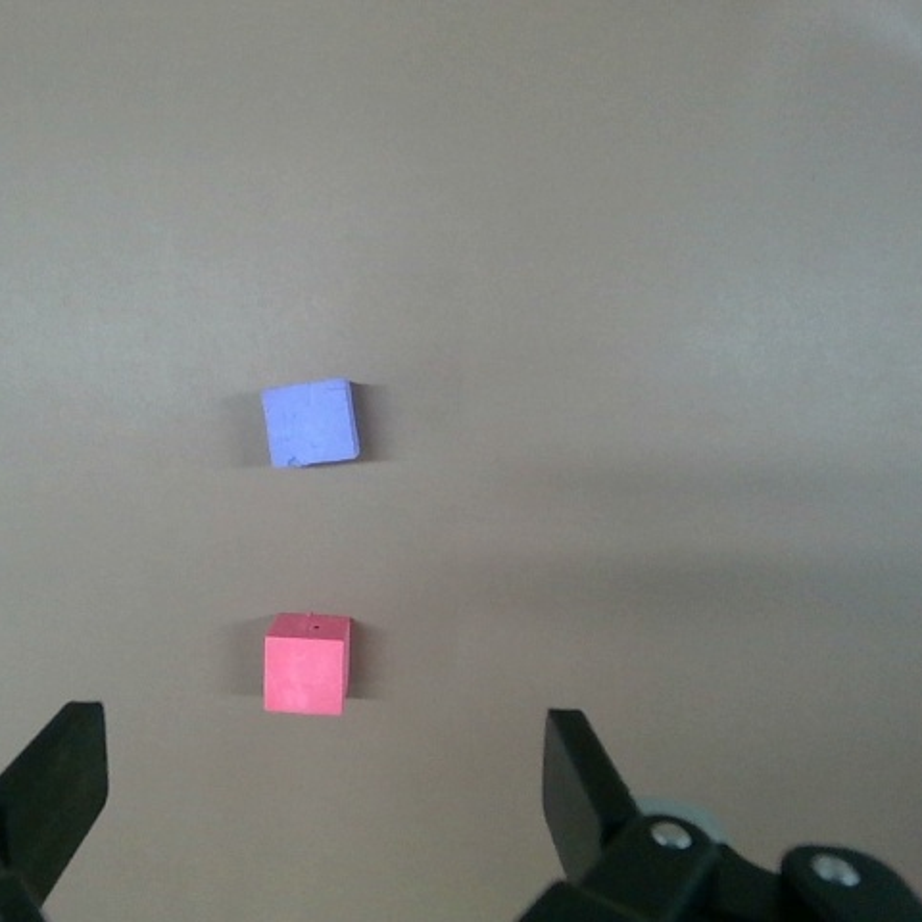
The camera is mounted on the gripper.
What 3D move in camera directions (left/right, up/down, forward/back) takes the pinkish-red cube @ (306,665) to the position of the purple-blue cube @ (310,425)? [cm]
0.5 centimeters right, 18.0 centimeters up, 1.8 centimeters back
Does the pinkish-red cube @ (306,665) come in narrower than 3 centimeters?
no
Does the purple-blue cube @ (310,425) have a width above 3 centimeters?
yes
